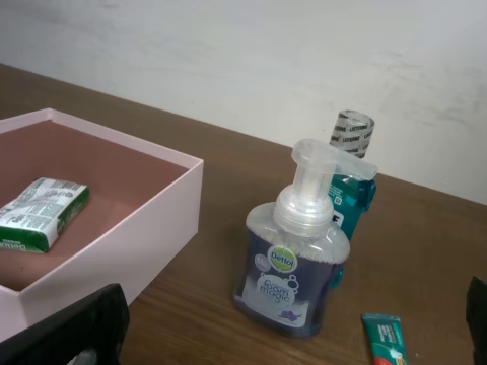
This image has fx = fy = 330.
From the viewpoint of this photo, the pump soap bottle at (292, 254) is 237 mm away.
The straight-line distance between the gripper tips and the teal bottle at (353, 183) is 192 mm.
To be level with the toothpaste tube at (384, 340), the gripper must still advance 128 mm.
The lateral shift required before the jaws line up with the pump soap bottle at (292, 254) is 5 mm to the right.
To center on the toothpaste tube at (384, 340), the arm must translate right.
